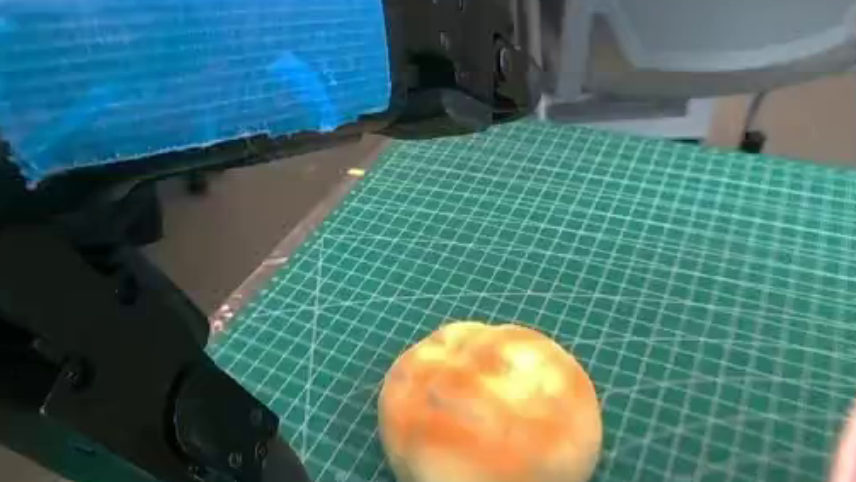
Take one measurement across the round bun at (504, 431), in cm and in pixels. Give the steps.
Physical size ≈ 7.3 cm
Opposite edges: (380, 431), (601, 431)
Size in pixels = 601 - 380 = 221 px
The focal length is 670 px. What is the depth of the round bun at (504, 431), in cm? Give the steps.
Distance = focal length × physical size / size in pixels = 670 × 7.3 / 221 = 22.1 cm
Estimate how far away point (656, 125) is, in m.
1.279
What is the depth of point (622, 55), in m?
0.927
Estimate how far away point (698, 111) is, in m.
1.343
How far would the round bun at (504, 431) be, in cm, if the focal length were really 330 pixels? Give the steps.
Distance = focal length × physical size / size in pixels = 330 × 7.3 / 221 = 10.9 cm
